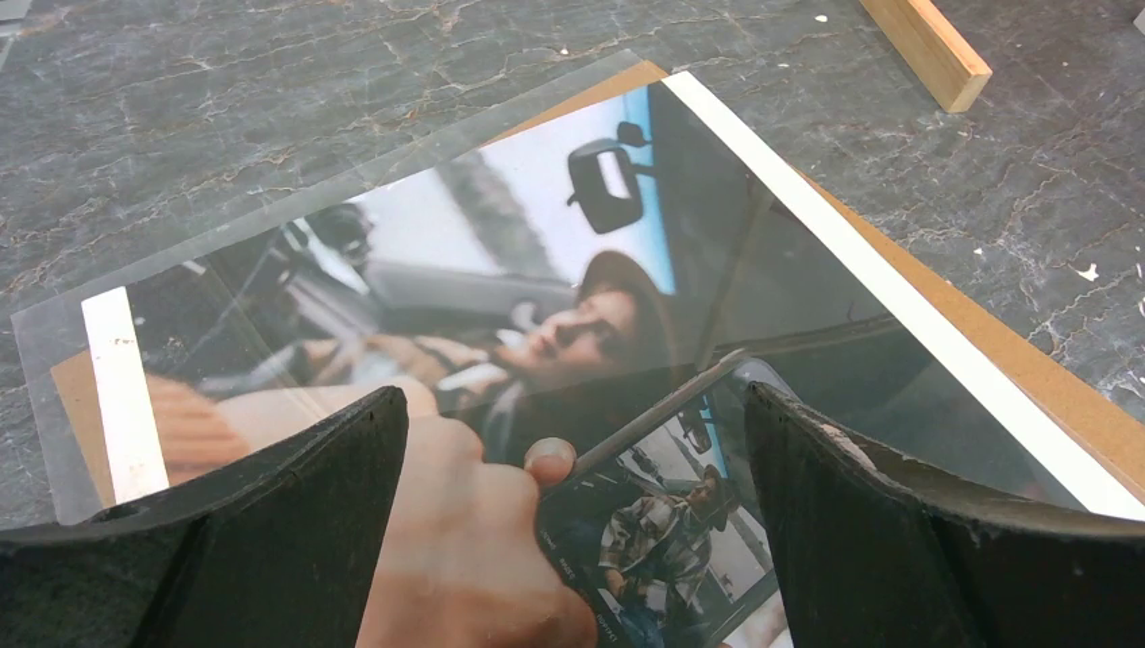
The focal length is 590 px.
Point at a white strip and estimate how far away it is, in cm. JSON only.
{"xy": [137, 466], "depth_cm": 20.3}
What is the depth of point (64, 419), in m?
0.213
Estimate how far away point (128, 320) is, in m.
0.234
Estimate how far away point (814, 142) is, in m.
0.292
